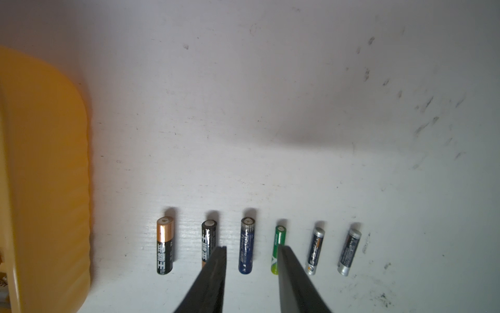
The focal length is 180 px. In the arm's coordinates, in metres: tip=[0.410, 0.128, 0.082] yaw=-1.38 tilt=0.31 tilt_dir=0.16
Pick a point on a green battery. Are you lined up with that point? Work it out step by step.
Green battery: at (280, 234)
Going straight down, the gripper lands at: (249, 201)
Error right in the picture ≈ 0.028 m
Error up in the picture ≈ -0.026 m
Picture right, in the arm's axes = (cos(yaw), sin(yaw)) = (cos(-1.38), sin(-1.38)) = (0.190, -0.982)
Picture up, in the arm's axes = (-sin(yaw), cos(yaw)) = (0.982, 0.190)
Move = error right × picture right + error up × picture up = 0.028 × (0.190, -0.982) + (-0.026) × (0.982, 0.190) = (-0.020, -0.032) m
Goal = tip + move = (0.410, 0.128) + (-0.020, -0.032) = (0.390, 0.096) m
Length of the move = √((-0.020)² + (-0.032)²) = 0.038 m
Lined up (within 0.02 m)? 0.038 ≥ 0.02, so no
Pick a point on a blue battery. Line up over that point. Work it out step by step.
Blue battery: at (247, 222)
Going straight down, the gripper lands at: (249, 201)
Error right in the picture ≈ -0.002 m
Error up in the picture ≈ -0.015 m
Picture right, in the arm's axes = (cos(yaw), sin(yaw)) = (cos(-1.38), sin(-1.38)) = (0.190, -0.982)
Picture up, in the arm's axes = (-sin(yaw), cos(yaw)) = (0.982, 0.190)
Move = error right × picture right + error up × picture up = -0.002 × (0.190, -0.982) + (-0.015) × (0.982, 0.190) = (-0.015, -0.001) m
Goal = tip + move = (0.410, 0.128) + (-0.015, -0.001) = (0.395, 0.127) m
Length of the move = √((-0.015)² + (-0.001)²) = 0.015 m
Lined up already (within 0.02 m)? 0.015 < 0.02, so yes
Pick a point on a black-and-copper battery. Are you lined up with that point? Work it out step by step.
Black-and-copper battery: at (165, 222)
Going straight down, the gripper lands at: (249, 201)
Error right in the picture ≈ -0.075 m
Error up in the picture ≈ -0.015 m
Picture right, in the arm's axes = (cos(yaw), sin(yaw)) = (cos(-1.38), sin(-1.38)) = (0.190, -0.982)
Picture up, in the arm's axes = (-sin(yaw), cos(yaw)) = (0.982, 0.190)
Move = error right × picture right + error up × picture up = -0.075 × (0.190, -0.982) + (-0.015) × (0.982, 0.190) = (-0.029, 0.071) m
Goal = tip + move = (0.410, 0.128) + (-0.029, 0.071) = (0.381, 0.199) m
Length of the move = √((-0.029)² + 0.071²) = 0.077 m
Lined up (within 0.02 m)? 0.077 ≥ 0.02, so no
